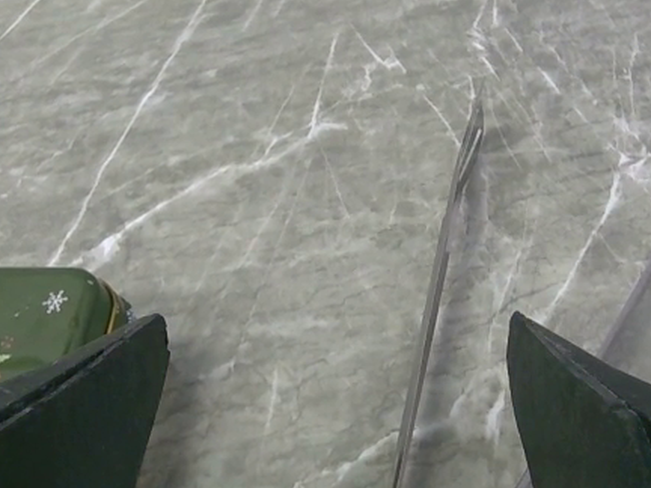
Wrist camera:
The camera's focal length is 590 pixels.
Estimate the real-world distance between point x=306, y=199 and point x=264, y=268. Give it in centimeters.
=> 4.8 centimeters
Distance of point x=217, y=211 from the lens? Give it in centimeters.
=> 32.8 centimeters
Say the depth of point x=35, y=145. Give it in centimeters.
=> 38.2 centimeters
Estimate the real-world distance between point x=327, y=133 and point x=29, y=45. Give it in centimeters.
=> 25.4 centimeters
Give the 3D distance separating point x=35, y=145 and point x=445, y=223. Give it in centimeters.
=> 26.2 centimeters
